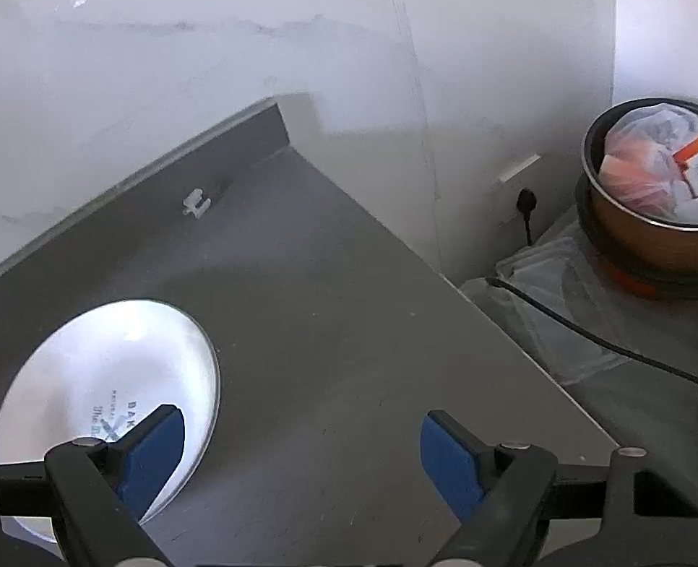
Who's closer to the camera, the spot at pixel <235, 191> or the spot at pixel <282, 352>?
=> the spot at pixel <282, 352>
what's the gap in depth from the spot at pixel <503, 357> to the spot at pixel <204, 117>
In centimeters, please.
=> approximately 14.0 centimeters
Is the spot at pixel <635, 19> or the spot at pixel <243, 199> the nearer one?
=> the spot at pixel <243, 199>
Need depth of the spot at pixel <251, 186> from the camera. In centimeters, please.
=> approximately 46.2 centimeters
